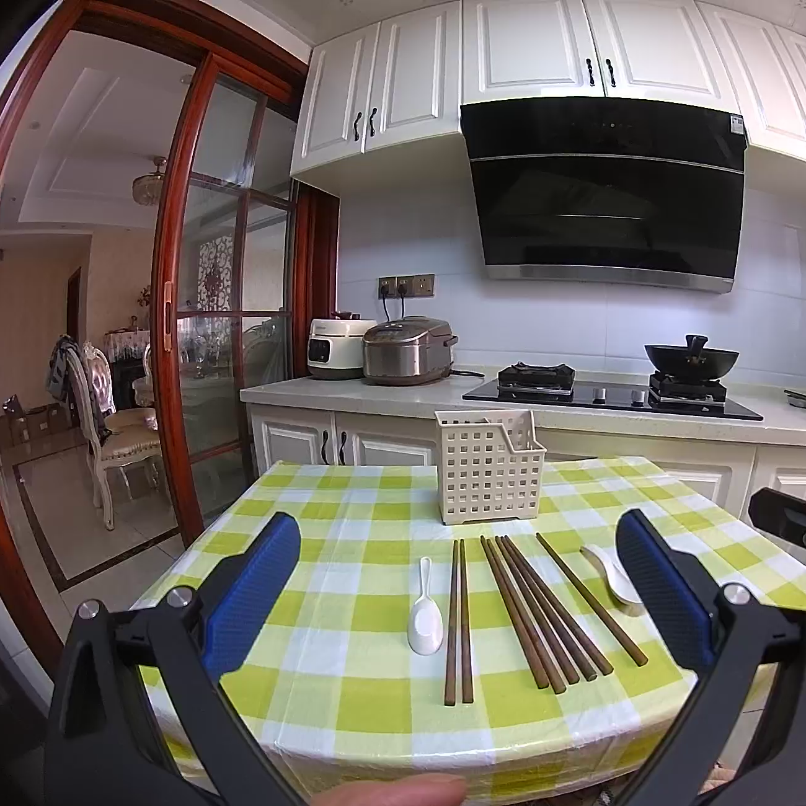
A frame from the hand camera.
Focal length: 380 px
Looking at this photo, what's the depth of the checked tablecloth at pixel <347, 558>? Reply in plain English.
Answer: From where the picture was taken, the checked tablecloth at pixel <347, 558> is about 16.9 inches away.
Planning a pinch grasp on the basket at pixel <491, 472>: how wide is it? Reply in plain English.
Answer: The real-world width of the basket at pixel <491, 472> is close to 5.9 inches.
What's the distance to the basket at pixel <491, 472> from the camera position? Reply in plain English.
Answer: The basket at pixel <491, 472> appears at a camera distance of 20.2 inches.
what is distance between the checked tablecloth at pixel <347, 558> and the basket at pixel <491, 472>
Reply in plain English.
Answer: The checked tablecloth at pixel <347, 558> and the basket at pixel <491, 472> are 8.7 inches apart.
